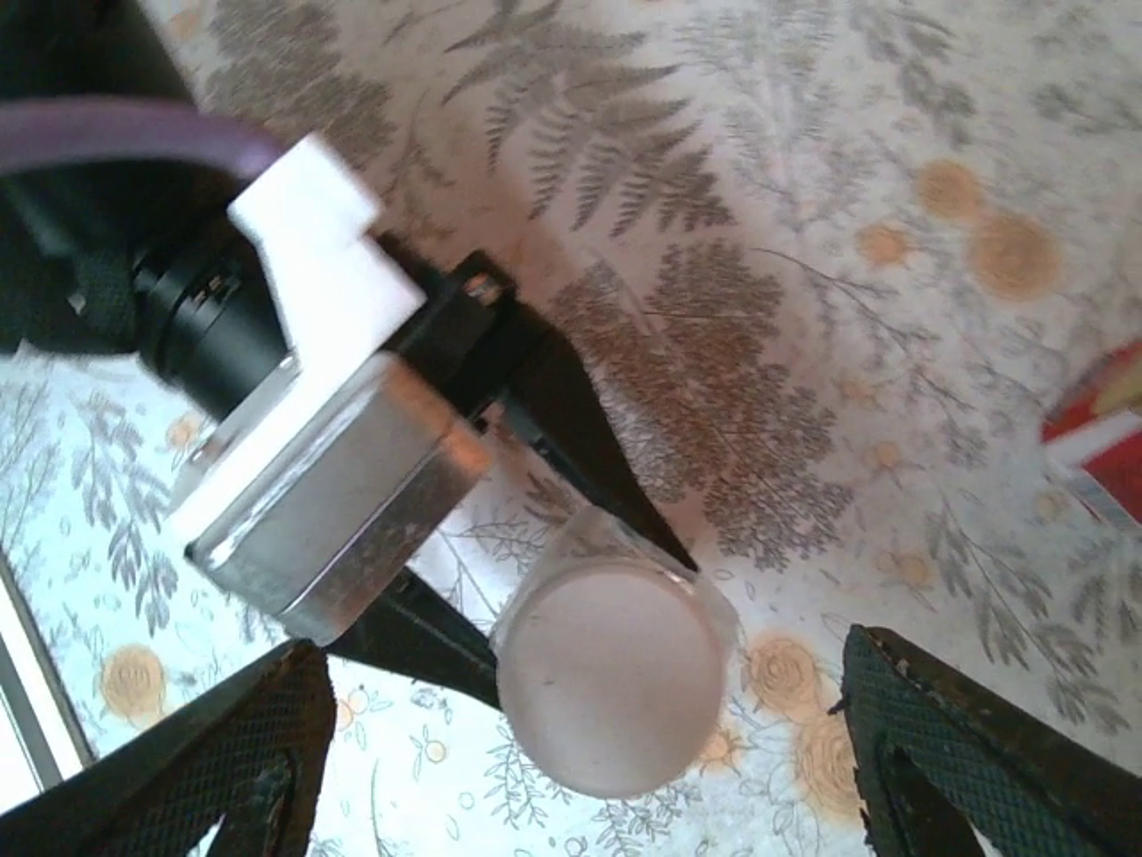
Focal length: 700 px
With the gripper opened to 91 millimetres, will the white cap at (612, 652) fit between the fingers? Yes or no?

Yes.

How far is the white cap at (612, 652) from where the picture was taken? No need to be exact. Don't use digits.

One hundred eighteen millimetres.

